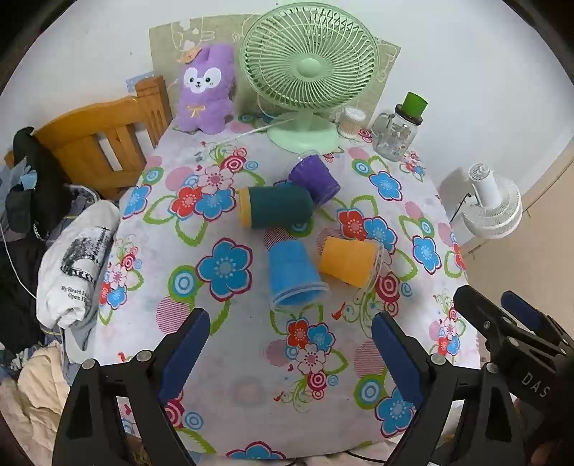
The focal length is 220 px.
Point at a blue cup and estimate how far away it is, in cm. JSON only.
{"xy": [296, 284], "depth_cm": 24.8}
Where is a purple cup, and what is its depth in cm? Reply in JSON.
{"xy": [309, 174], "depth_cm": 34.5}
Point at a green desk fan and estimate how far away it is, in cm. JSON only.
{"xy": [315, 70], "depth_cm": 24.2}
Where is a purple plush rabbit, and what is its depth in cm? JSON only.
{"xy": [204, 105], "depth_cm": 38.1}
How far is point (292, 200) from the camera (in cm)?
32.0
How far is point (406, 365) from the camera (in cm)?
7.2
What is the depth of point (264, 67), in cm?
25.5
